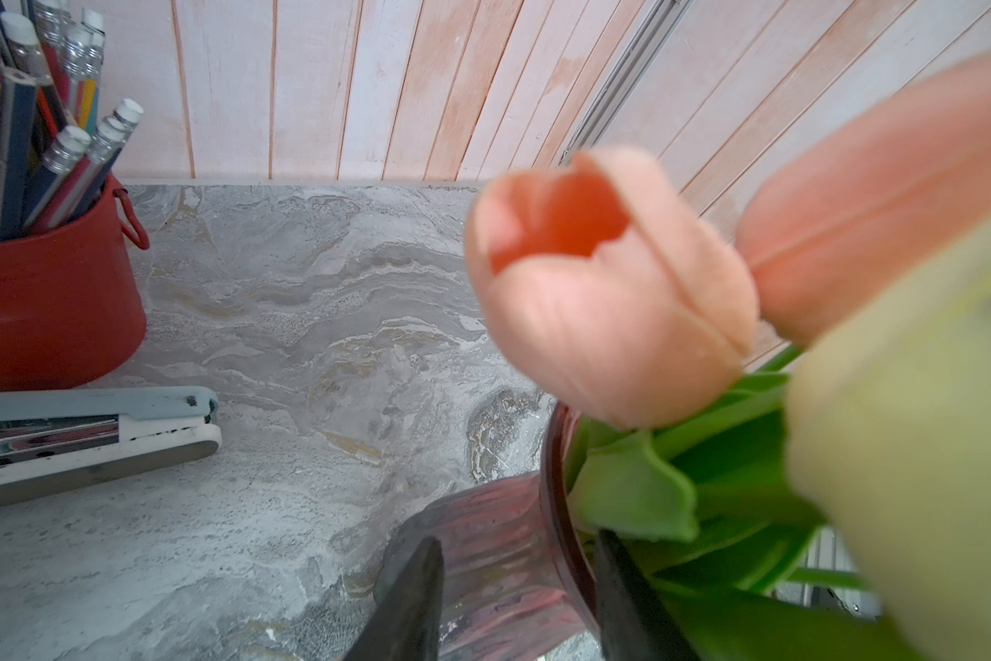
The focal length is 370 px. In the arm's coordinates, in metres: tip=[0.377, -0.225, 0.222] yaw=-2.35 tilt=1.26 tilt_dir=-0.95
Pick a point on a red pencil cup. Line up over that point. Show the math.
Red pencil cup: pixel (82, 315)
Going straight down, the gripper lands at: (361, 639)
Gap right in the picture ~ -0.193 m
Gap up in the picture ~ 0.119 m
Picture right, in the arm's axes = (cos(yaw), sin(yaw)) = (cos(-2.35), sin(-2.35)) = (-0.703, -0.711)
Picture up, in the arm's axes = (-sin(yaw), cos(yaw)) = (0.711, -0.703)
Move = gap right * picture right + gap up * picture up = -0.193 * (-0.703, -0.711) + 0.119 * (0.711, -0.703) = (0.220, 0.054) m
New position = tip + move = (0.377, -0.225) + (0.220, 0.054) = (0.597, -0.171) m
Distance to move = sqrt(0.220**2 + 0.054**2) = 0.227 m
Lined up before moving (within 0.02 m)? 0.227 >= 0.02, so no
